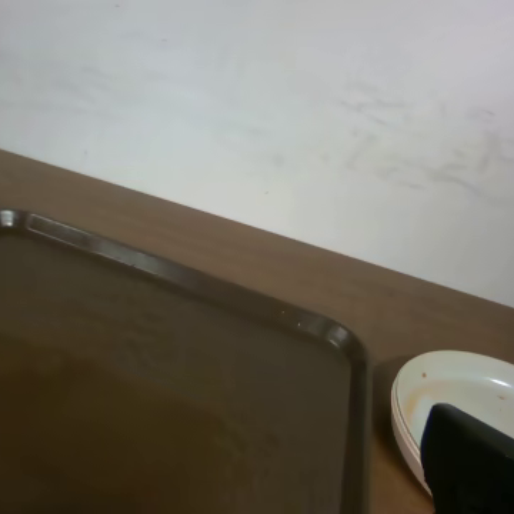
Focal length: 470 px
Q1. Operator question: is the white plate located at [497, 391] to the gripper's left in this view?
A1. No.

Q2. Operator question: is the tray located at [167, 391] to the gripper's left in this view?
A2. Yes.

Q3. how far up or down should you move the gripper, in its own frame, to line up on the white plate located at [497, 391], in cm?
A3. 20.4 centimetres down.

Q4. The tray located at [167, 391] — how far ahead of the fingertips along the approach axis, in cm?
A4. 19.7 centimetres.

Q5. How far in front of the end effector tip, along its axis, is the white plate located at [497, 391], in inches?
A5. 9.7 inches.

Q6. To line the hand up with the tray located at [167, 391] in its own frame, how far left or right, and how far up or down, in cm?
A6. 2.5 centimetres left and 16.3 centimetres down.

